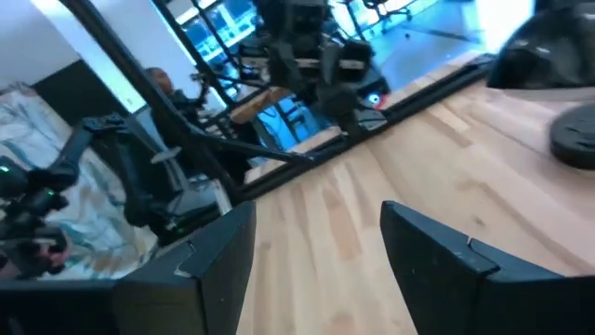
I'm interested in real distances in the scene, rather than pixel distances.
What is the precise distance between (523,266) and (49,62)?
145.35 inches

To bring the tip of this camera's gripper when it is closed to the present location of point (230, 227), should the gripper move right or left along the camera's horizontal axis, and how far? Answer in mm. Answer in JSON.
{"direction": "left", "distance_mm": 28}

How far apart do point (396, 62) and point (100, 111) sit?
10.531 feet

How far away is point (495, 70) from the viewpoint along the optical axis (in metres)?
0.323

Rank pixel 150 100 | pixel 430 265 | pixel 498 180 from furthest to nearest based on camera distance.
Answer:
pixel 150 100 → pixel 498 180 → pixel 430 265

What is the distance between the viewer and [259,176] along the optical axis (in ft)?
3.003

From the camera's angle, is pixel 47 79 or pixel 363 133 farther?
pixel 47 79

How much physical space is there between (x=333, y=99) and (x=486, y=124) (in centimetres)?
31.5

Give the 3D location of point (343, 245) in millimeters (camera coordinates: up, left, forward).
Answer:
(-138, -83, 528)

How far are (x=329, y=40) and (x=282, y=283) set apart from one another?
0.400 meters

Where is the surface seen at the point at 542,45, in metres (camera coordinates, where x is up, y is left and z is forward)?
(0.115, -0.237, 0.287)

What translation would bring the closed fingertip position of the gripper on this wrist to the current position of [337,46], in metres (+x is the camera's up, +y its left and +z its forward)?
(0.174, -0.044, 0.284)

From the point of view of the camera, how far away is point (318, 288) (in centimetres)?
48.4

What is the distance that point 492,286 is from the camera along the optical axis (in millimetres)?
58

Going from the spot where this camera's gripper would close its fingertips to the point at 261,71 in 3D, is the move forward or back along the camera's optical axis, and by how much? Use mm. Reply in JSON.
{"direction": "forward", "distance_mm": 298}

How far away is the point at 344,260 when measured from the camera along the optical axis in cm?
50.0

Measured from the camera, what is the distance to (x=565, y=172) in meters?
0.419

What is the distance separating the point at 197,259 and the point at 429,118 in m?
0.726

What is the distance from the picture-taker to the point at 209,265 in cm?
6.2

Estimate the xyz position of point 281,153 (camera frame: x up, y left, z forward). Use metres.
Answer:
(0.032, 0.038, 0.776)

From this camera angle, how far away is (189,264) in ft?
0.204

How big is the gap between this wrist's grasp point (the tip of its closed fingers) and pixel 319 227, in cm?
50.1

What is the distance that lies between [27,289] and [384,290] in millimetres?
446

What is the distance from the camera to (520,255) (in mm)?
365

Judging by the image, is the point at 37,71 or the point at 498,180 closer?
the point at 498,180

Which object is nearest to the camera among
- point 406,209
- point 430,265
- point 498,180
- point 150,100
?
point 430,265
